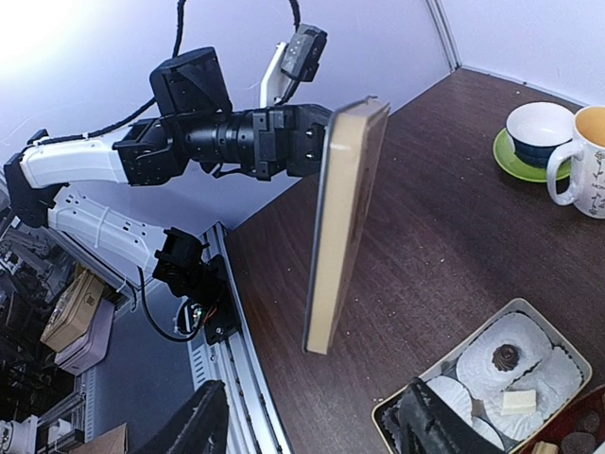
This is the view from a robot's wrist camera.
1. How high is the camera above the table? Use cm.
35.9
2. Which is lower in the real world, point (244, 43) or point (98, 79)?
point (244, 43)
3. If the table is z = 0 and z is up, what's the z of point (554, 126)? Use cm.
4.0
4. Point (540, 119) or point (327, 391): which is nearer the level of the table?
point (327, 391)
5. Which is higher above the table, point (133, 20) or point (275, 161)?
point (133, 20)
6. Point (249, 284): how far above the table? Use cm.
0.0
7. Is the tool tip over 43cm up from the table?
no
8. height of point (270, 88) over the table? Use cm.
28.0
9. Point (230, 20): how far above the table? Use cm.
34.8
